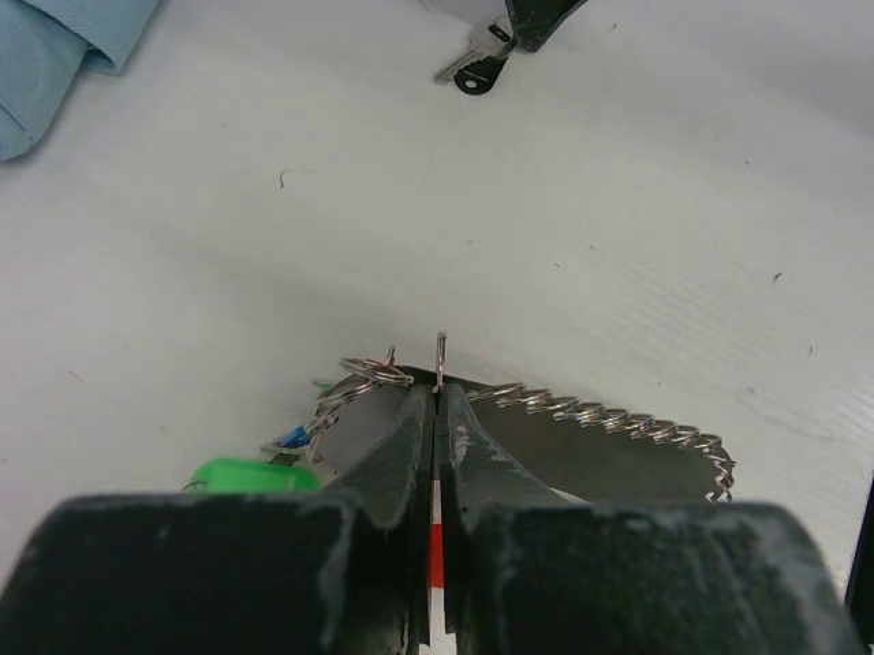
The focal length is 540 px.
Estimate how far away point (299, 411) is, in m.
0.220
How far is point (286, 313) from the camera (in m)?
0.232
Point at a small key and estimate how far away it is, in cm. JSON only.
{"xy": [489, 40], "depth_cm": 28.9}
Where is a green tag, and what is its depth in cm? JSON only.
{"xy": [220, 476], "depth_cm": 20.3}
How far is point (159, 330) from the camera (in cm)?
22.3
